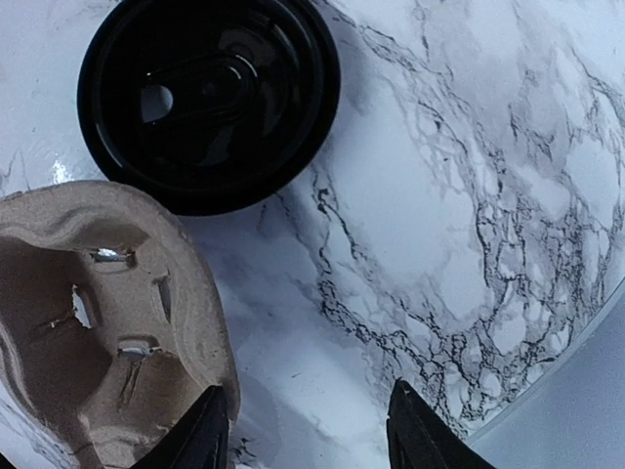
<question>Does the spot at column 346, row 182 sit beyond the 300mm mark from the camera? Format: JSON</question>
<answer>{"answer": false}</answer>
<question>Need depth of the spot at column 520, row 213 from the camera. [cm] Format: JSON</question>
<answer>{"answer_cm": 13.5}</answer>
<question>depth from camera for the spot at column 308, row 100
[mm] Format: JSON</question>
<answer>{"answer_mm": 104}</answer>
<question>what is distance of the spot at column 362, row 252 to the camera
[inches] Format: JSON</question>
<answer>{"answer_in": 5.3}</answer>
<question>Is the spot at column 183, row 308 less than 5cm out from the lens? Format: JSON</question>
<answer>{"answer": false}</answer>
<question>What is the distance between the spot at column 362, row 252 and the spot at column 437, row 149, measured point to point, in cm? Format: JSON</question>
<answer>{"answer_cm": 5.2}</answer>
